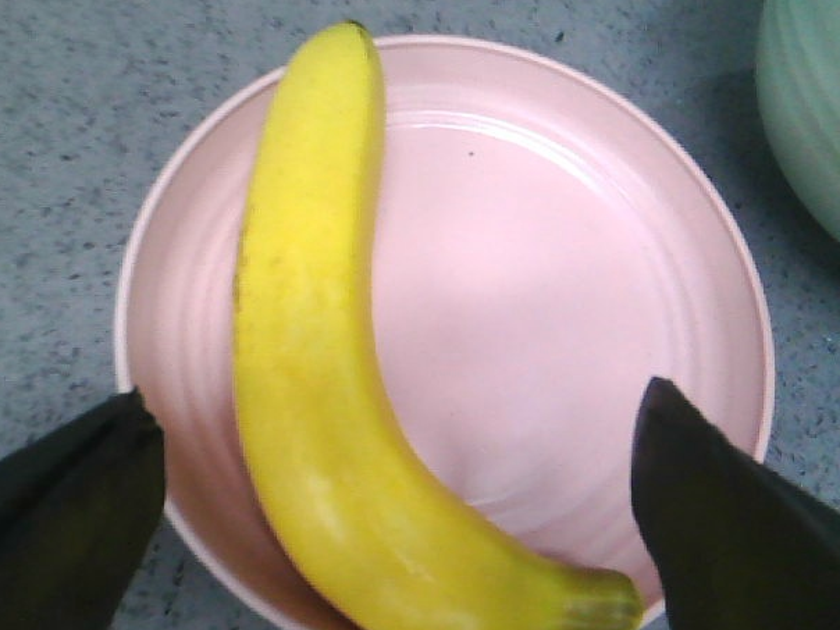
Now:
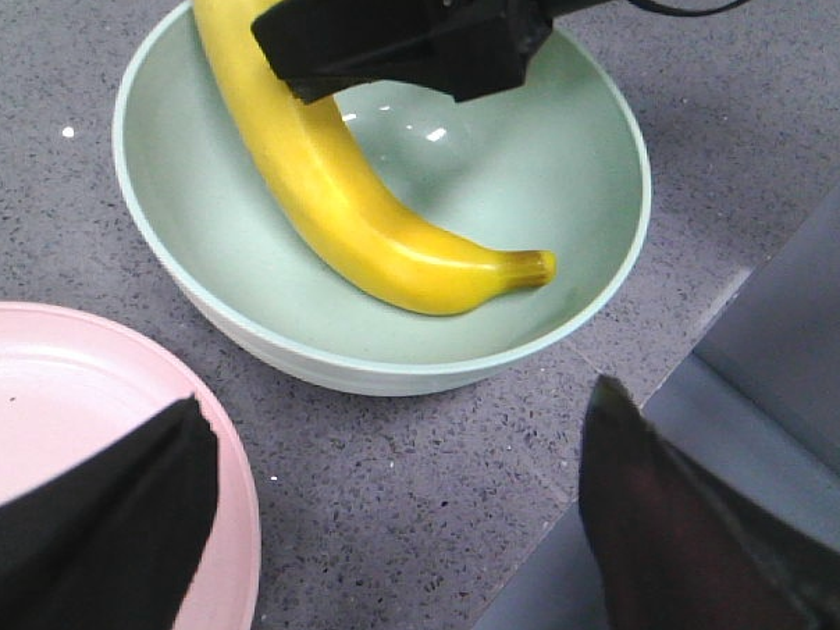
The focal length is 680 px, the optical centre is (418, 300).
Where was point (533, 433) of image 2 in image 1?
out of view
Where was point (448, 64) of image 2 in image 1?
moved
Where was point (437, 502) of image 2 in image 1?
out of view
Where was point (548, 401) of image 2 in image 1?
out of view
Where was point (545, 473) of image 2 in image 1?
out of view
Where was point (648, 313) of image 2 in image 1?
out of view
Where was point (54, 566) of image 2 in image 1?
on the gripper
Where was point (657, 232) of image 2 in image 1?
out of view
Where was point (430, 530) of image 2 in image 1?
out of view
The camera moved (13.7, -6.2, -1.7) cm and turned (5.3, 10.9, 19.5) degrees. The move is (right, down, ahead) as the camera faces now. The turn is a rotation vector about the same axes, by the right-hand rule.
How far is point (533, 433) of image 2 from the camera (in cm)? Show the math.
Match in image 1: out of view, so can't triangulate
Depth by eye ~ 30.5 cm
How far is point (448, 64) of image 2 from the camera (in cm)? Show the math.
Match in image 1: it moved, so can't triangulate
Depth by eye ~ 19.4 cm
